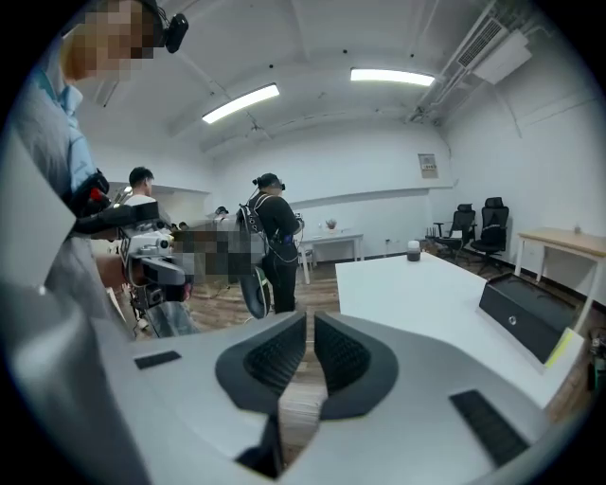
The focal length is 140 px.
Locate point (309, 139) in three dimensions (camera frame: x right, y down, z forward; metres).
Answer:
(0.046, -2.183, 2.681)

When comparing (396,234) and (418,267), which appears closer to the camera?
(418,267)

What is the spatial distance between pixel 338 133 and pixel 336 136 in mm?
100

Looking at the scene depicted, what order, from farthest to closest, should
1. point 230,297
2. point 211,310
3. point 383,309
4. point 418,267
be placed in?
point 230,297, point 211,310, point 418,267, point 383,309

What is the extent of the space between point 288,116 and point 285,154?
795mm

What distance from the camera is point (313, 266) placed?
315.8cm

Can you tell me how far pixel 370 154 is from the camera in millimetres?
2549

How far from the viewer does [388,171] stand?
255.7 cm

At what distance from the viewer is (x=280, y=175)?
2940 mm

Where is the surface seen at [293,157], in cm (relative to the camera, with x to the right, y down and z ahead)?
(-30.3, -181.0, 281.9)

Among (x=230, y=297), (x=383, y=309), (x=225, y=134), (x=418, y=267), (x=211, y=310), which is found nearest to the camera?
(x=383, y=309)

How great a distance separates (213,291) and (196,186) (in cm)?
228.9

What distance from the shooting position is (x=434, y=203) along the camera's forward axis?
247.1cm

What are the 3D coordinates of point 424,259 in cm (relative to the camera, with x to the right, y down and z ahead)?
(66.8, 10.3, 66.9)

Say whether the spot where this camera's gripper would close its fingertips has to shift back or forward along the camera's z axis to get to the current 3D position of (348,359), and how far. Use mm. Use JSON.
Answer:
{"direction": "back", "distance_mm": 44}

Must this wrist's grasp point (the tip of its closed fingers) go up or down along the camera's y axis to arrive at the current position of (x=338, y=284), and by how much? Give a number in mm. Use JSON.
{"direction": "down", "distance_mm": 140}

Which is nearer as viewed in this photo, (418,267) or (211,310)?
(418,267)

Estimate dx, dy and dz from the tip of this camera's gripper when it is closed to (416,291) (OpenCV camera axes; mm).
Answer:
(398, 128, 314)

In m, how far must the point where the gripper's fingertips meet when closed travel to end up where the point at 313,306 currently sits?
1.782

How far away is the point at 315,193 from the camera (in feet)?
9.577

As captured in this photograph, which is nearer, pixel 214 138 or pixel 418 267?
pixel 418 267

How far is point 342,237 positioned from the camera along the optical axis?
2.143m

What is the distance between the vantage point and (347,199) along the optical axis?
288.7 cm

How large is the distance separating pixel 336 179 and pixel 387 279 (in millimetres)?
2677

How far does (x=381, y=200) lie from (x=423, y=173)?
117.5 centimetres

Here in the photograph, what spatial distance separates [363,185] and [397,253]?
1682mm

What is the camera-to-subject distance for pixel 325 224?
307.2 centimetres
